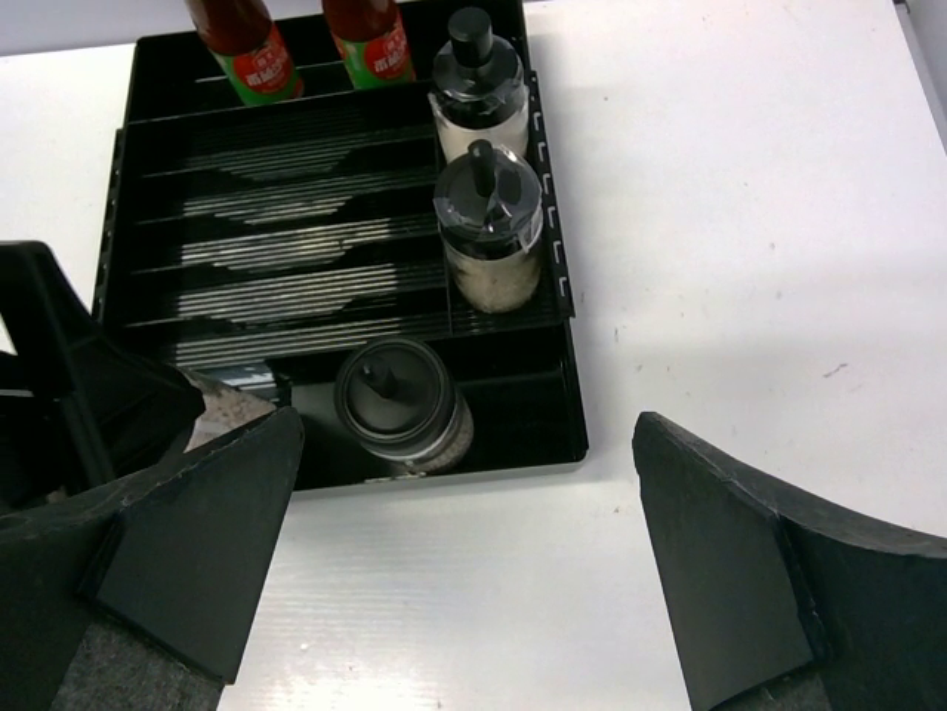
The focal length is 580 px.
Query: Left or right: where is the black-lidded jar at (400,400) relative to the jaws?
Result: Left
Query: How far does the TCP still need to travel forward to reach the level of the black-lidded jar at (400,400)?
Result: Approximately 8.9 cm
